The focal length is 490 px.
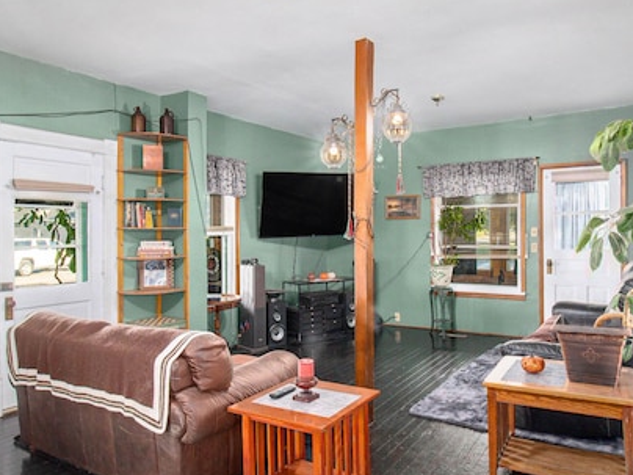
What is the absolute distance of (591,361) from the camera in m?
2.29

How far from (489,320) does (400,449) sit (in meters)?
3.50

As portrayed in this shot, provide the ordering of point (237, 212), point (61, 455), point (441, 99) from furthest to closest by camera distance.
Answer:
point (237, 212) > point (441, 99) > point (61, 455)

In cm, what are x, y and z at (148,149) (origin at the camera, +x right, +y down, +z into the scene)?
(-154, -81, 468)

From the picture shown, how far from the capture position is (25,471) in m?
2.87

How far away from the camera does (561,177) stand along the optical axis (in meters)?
5.64

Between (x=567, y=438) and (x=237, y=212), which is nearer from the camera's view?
(x=567, y=438)

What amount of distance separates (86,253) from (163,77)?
168 cm

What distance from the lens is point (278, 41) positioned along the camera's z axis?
362 cm

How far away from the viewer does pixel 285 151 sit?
662 centimetres

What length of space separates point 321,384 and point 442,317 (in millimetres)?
3863

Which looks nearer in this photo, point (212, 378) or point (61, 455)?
point (212, 378)

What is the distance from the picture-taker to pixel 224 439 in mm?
2481

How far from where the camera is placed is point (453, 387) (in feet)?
13.3

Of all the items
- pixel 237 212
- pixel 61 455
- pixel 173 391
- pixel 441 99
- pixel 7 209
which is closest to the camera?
pixel 173 391

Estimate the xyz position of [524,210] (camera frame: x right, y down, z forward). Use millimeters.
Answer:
(2522, -320, 5837)

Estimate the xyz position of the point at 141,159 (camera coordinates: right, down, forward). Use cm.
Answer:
(-165, -74, 481)

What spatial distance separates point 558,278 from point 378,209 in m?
2.55

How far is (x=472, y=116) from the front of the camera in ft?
18.9

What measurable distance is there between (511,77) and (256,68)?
2249 mm

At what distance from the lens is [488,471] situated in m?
2.66

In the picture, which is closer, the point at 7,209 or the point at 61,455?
the point at 61,455

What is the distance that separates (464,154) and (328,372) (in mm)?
3361
